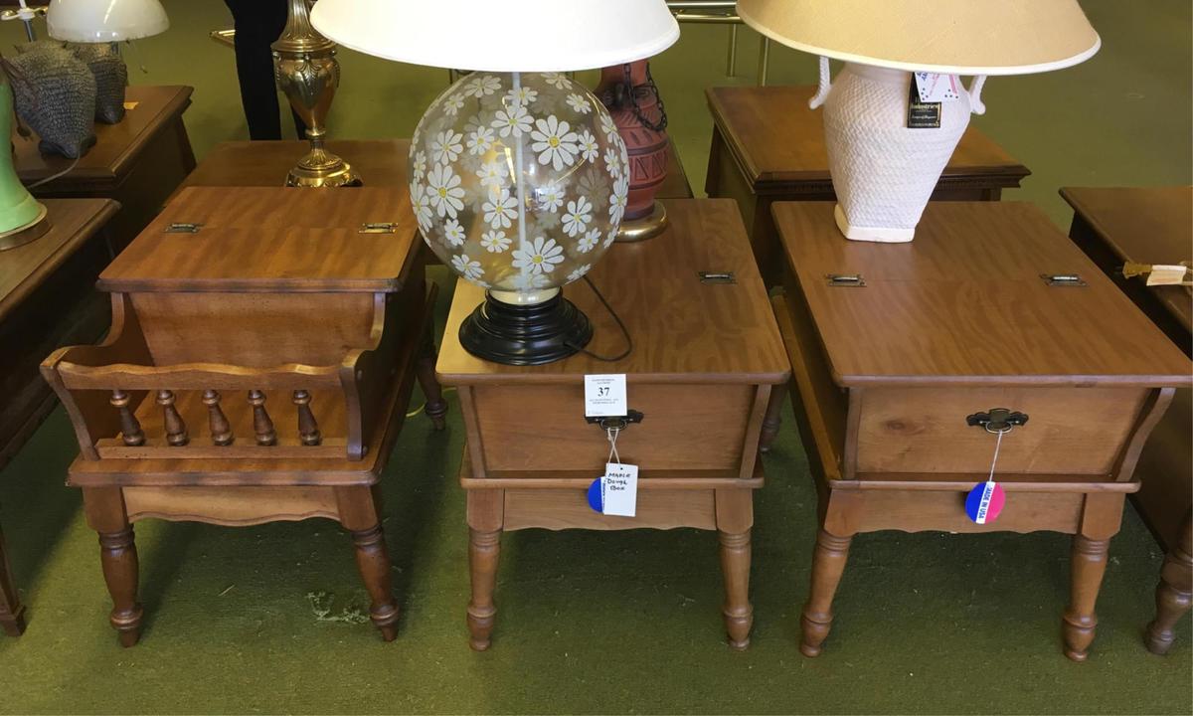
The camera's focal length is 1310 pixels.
So how far away from us is the string tag at [988, 490] in this picture? (in cm)
=> 197 cm
So how far away from us is the wooden drawer at [640, 444] in this picture? (in cm)
=> 199 cm
So how far away from us is the red ceramic vase at [637, 131] in this picture? (in cm)
=> 224 cm
So how far away from us is pixel [1185, 414] in this picture? (in cm)
=> 213 cm
